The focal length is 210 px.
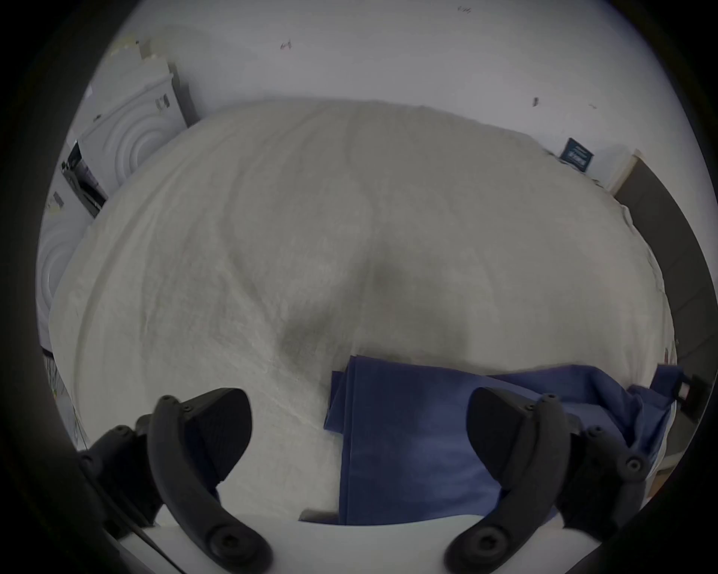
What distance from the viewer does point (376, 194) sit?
249 millimetres

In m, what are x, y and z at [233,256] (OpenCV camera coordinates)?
(-0.139, -0.034, 0.204)

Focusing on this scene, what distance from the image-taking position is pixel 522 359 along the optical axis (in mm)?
160

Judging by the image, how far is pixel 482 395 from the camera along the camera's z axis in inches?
3.04

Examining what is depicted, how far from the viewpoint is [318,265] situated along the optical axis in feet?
0.656

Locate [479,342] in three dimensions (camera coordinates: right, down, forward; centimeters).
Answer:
(10.8, 5.0, 16.8)

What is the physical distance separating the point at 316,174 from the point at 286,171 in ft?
0.170

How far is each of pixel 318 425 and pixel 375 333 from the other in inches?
3.45

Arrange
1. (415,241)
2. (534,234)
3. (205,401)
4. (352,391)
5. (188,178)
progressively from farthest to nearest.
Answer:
(188,178), (534,234), (415,241), (352,391), (205,401)

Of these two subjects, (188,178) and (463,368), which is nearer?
(463,368)

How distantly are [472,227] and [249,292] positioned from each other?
261mm

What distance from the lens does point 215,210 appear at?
240 millimetres

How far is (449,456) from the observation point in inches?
4.77

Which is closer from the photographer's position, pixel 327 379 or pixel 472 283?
pixel 327 379

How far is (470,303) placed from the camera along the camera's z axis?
185 millimetres

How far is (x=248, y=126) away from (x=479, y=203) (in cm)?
59.2

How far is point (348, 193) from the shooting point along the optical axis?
9.81 inches

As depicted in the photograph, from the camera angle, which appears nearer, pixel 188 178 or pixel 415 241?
pixel 415 241

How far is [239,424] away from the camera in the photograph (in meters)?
0.067

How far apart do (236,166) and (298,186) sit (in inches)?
6.37

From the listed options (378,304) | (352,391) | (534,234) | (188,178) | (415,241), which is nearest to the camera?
(352,391)

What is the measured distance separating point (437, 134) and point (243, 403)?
54.8cm

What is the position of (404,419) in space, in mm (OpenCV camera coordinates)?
(34, 100, 137)
